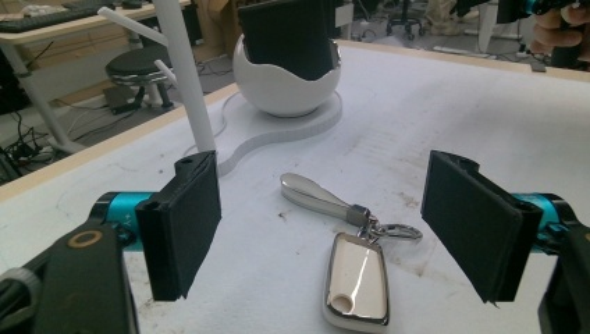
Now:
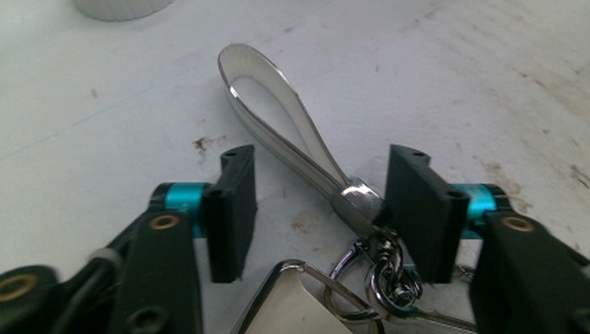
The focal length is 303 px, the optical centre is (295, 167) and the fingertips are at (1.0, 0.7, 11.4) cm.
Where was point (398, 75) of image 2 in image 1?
[351, 171]
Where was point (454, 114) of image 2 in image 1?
[379, 180]
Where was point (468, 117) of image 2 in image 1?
[385, 179]
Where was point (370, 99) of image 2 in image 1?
[343, 182]
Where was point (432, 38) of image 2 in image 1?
[359, 154]
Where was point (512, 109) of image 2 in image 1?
[401, 172]
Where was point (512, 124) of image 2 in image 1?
[403, 178]
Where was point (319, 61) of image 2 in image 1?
[316, 174]
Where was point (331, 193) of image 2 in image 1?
[345, 214]
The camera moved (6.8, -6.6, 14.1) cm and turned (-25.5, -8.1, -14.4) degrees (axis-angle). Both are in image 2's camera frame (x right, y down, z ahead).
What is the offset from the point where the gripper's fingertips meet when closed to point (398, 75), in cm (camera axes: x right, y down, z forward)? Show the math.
In image 1: (351, 171)
Lens distortion: small
Corrected for the turn = (351, 171) rotated by (25.5, 8.1, 14.4) degrees = (420, 49)
Parallax in y = 49 - 75 = -26 px
Pixels from centre = 49 - 167 = -118 px
Depth = (focal length * move down - pixels from centre * move ahead) / parallax = (303 * (-6.6) - (-118) * 14.1) / (-26) = (-1999.8 - (-1663.8)) / (-26) = -336 / (-26) = 12.9 cm
Right of the camera = (x - centre x) * depth / focal length = (398 - 295) * 12.9 / 303 = 4.4 cm
Down from the camera = (y - centre y) * depth / focal length = (75 - 167) * 12.9 / 303 = -3.9 cm
From the fingertips = (right, down, depth) - fingertips = (4.4, -3.9, 12.9) - (1.0, 0.7, 11.4) = (3.4, -4.6, 1.5) cm
Would the fingertips close on that exact spot? no
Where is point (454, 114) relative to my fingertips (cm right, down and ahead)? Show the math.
In image 1: (379, 180)
Lens distortion: small
Corrected for the turn = (379, 180) rotated by (25.5, 8.1, 14.4) degrees = (447, 67)
Parallax in y = 67 - 114 = -47 px
Pixels from centre = 67 - 167 = -100 px
Depth = (focal length * move down - pixels from centre * move ahead) / parallax = (303 * (-6.6) - (-100) * 14.1) / (-47) = (-1999.8 - (-1410)) / (-47) = -589.8 / (-47) = 12.5 cm
Right of the camera = (x - centre x) * depth / focal length = (454 - 295) * 12.5 / 303 = 6.6 cm
Down from the camera = (y - centre y) * depth / focal length = (114 - 167) * 12.5 / 303 = -2.2 cm
From the fingertips = (right, down, depth) - fingertips = (6.6, -2.2, 12.5) - (1.0, 0.7, 11.4) = (5.6, -2.9, 1.1) cm
Would the fingertips close on that exact spot? no
